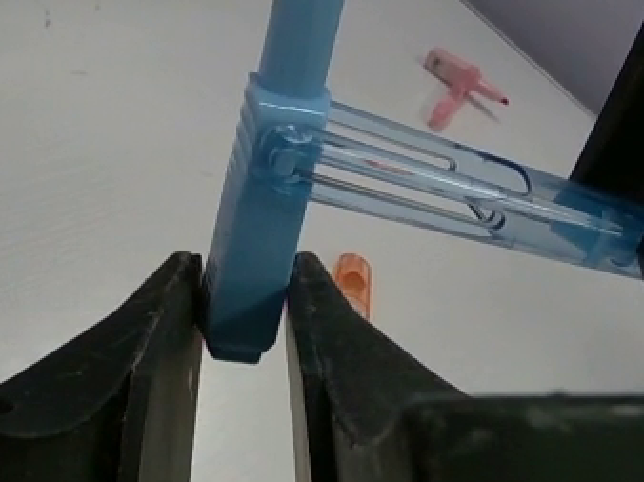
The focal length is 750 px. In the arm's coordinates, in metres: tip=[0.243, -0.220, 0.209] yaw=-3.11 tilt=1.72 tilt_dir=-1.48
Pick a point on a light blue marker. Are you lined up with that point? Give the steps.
Light blue marker: pixel (271, 176)
Where the gripper would land if it went straight down: (242, 267)
Gap right in the image ~ -0.007 m, ignoring height (the point only appears right of the landing spot because of the viewpoint)
Gap up in the image ~ -0.014 m, ignoring height (the point only appears above the landing spot because of the viewpoint)
Image right, in the arm's axes = (cos(yaw), sin(yaw)) = (cos(-3.11), sin(-3.11)) = (-1.000, -0.032)
Image up, in the arm's axes = (-sin(yaw), cos(yaw)) = (0.032, -1.000)
Move = gap right * image right + gap up * image up = -0.007 * (-1.000, -0.032) + (-0.014) * (0.032, -1.000) = (0.007, 0.014) m
New position = tip + move = (0.243, -0.220) + (0.007, 0.014) = (0.250, -0.206) m
Distance to move = sqrt(0.007**2 + 0.014**2) = 0.016 m
Lined up (within 0.02 m)? 0.016 < 0.02, so yes
